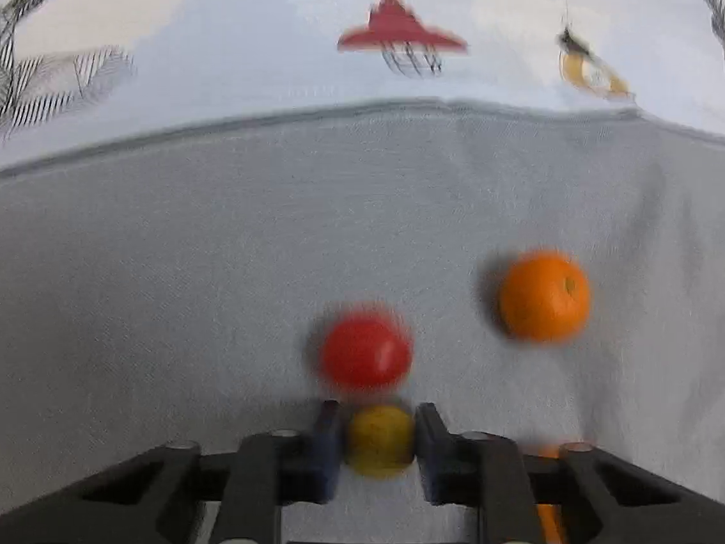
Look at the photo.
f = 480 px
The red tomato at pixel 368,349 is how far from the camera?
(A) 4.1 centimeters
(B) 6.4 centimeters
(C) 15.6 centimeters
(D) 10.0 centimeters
C
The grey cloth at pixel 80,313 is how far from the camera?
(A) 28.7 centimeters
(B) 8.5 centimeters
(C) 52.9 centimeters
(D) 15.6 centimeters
D
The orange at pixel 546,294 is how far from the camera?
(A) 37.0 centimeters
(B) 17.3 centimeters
B
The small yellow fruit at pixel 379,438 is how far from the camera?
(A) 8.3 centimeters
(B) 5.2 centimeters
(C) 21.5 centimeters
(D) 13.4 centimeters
D
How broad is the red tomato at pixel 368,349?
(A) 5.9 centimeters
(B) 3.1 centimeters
B
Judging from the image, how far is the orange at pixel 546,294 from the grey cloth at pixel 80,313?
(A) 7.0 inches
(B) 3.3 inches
A
